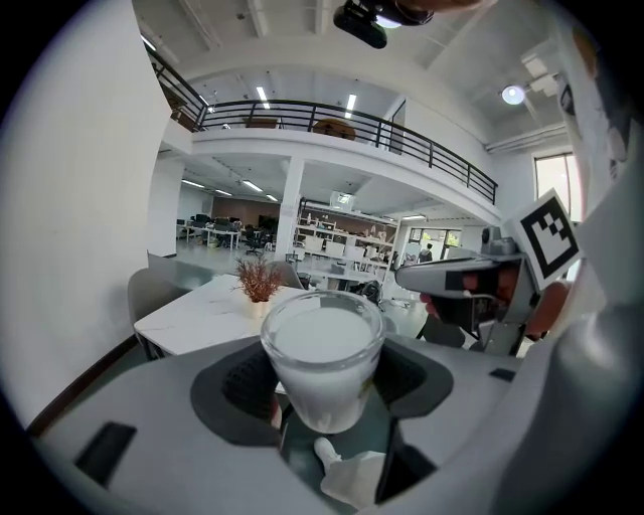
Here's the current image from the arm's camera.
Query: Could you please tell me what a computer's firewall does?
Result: It monitors network traffic and blocks connections that aren't allowed.
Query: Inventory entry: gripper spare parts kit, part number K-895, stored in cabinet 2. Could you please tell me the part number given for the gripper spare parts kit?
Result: The part number is K-895.
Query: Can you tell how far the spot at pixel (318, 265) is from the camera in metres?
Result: 3.11 m
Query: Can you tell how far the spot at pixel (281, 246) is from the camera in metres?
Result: 2.60 m
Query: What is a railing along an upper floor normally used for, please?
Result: It keeps people from falling off the edge.
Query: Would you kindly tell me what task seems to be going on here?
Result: A gripper seems to be holding or moving a clear cup of white liquid.
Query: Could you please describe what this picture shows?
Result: A wide-angle view from a gripper shows a clear cup of white liquid held between dark jaws, with a white table, a potted reddish plant and a bright two-level office space behind it.
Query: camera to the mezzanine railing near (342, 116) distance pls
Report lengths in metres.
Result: 2.50 m
